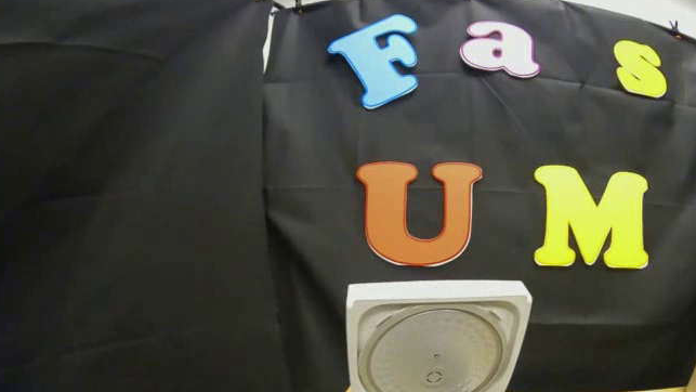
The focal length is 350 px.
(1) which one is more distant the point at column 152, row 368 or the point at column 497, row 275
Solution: The point at column 497, row 275.
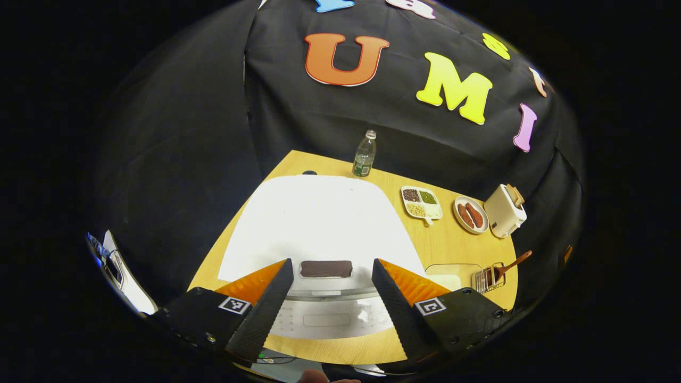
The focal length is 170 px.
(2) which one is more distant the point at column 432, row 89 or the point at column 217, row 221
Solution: The point at column 217, row 221.
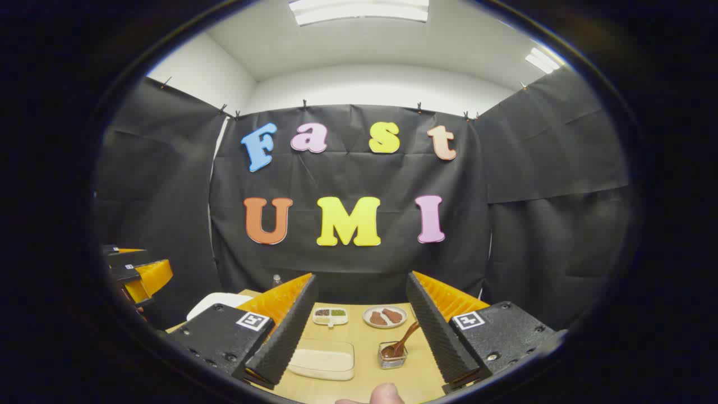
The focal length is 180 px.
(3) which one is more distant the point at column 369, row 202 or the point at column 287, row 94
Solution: The point at column 287, row 94.
